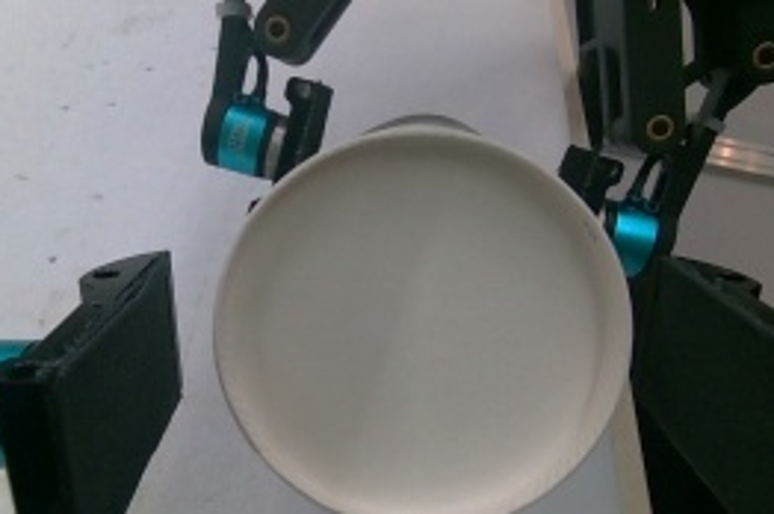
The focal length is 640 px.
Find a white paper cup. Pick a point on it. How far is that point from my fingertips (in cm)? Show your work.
Where the fingertips would meet: pixel (406, 325), depth ≈ 11.4 cm
White paper cup: pixel (423, 314), depth ≈ 8.4 cm
Ahead = object depth - fingertip depth = 8.4 - 11.4 = -3.0 cm
Right of the fingertips ≈ 0.0 cm
Down from the fingertips ≈ -0.3 cm
Distance = √(ahead² + right² + down²) = √((-3.0)² + 0.0² + (-0.3)²) = 3.0 cm
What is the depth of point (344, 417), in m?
0.085
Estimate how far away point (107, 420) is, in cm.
7.8
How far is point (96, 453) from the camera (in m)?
0.074
